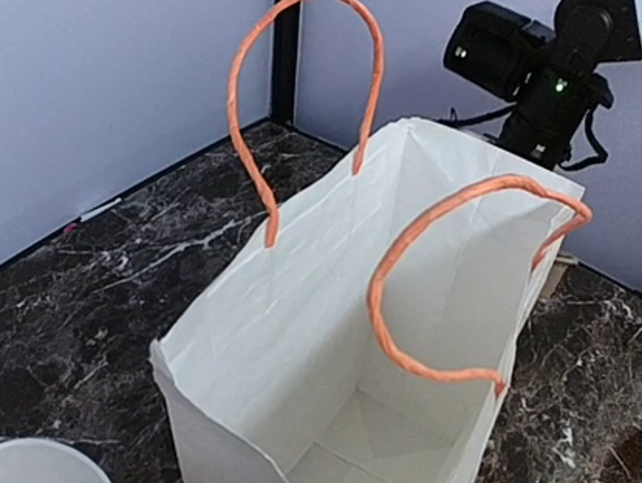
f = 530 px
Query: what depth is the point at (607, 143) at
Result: Approximately 60.6 cm.
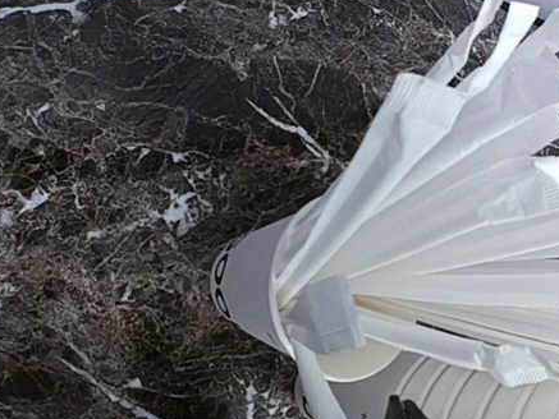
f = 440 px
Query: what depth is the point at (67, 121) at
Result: Approximately 24.5 cm.
